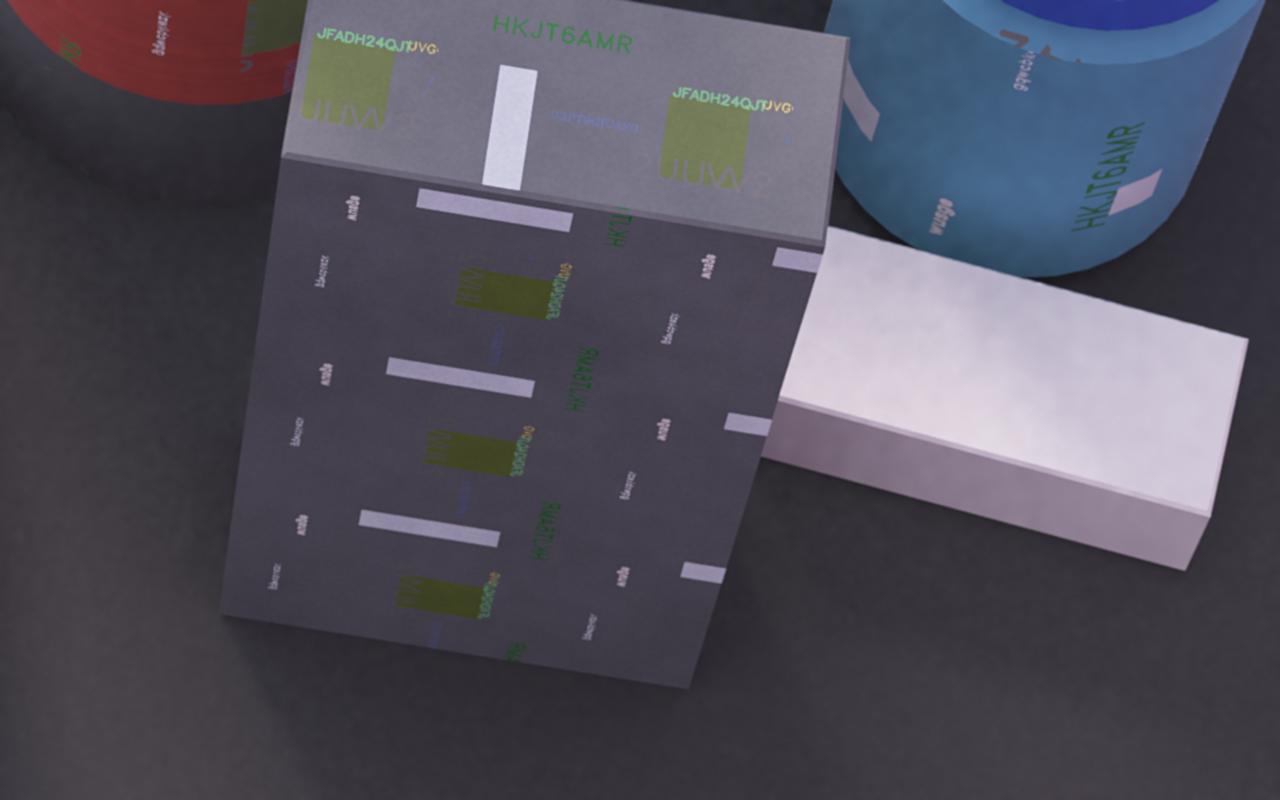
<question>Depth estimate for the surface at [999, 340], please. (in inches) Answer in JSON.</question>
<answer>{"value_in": 45.6}</answer>
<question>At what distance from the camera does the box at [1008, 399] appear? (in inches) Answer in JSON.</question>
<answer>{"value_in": 45.3}</answer>
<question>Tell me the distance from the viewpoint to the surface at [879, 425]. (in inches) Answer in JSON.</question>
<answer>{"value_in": 45.1}</answer>
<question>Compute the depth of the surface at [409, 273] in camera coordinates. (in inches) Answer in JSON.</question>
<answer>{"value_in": 39.8}</answer>
